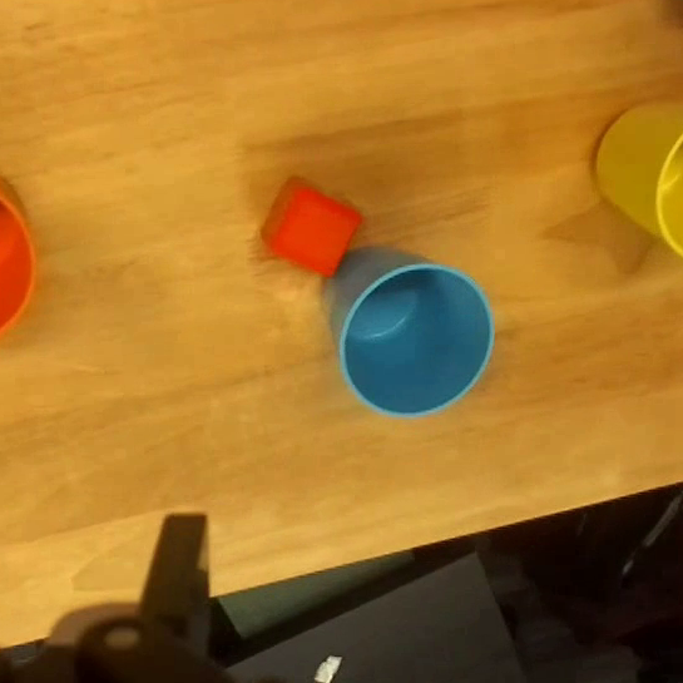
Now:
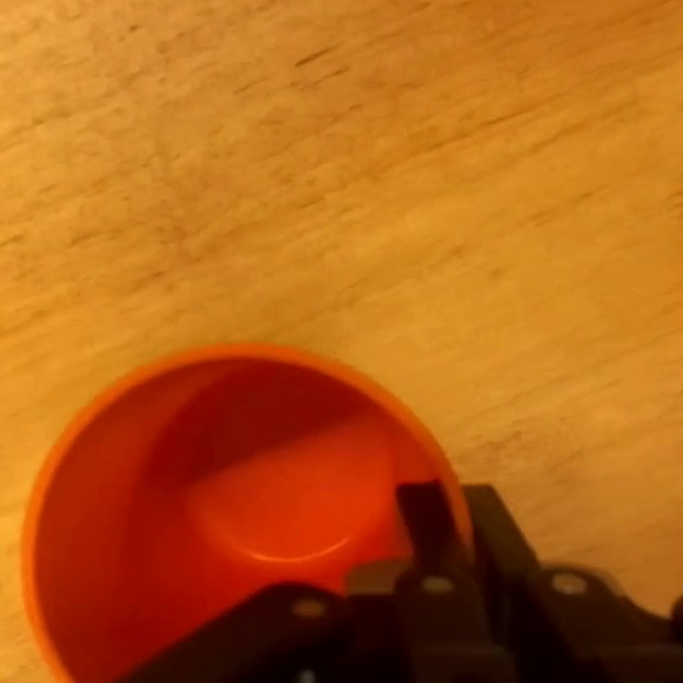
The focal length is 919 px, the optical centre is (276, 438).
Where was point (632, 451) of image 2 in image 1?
[195, 284]
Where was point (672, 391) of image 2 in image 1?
[221, 255]
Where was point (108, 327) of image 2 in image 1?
out of view
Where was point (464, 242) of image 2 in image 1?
[113, 150]
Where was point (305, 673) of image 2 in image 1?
on the gripper
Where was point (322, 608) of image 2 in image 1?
on the gripper
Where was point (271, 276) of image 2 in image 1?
out of view
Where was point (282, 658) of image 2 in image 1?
on the gripper
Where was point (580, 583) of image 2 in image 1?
on the gripper
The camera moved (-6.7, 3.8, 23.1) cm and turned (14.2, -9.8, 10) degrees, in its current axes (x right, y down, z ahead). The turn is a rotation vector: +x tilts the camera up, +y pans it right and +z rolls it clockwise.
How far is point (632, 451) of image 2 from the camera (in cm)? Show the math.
In image 1: (195, 284)
Lens distortion: small
Corrected for the turn = (195, 284) rotated by (-14.2, 9.8, -10) degrees = (347, 515)
Shift in x = 347 - 632 = -285 px
Pixels from centre = 347 - 276 = 71 px
Depth = (focal length × move right - pixels from centre × move ahead) / shift = (919 × (-6.7) - 71 × 23.1) / (-285) = (-6157.3 - 1640.1) / (-285) = -7797.4 / (-285) = 27.4 cm
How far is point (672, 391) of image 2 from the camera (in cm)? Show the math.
In image 1: (221, 255)
Lens distortion: small
Corrected for the turn = (221, 255) rotated by (-14.2, 9.8, -10) degrees = (367, 483)
Shift in x = 367 - 672 = -305 px
Pixels from centre = 367 - 276 = 91 px
Depth = (focal length × move right - pixels from centre × move ahead) / shift = (919 × (-6.7) - 91 × 23.1) / (-305) = (-6157.3 - 2102.1) / (-305) = -8259.4 / (-305) = 27.1 cm
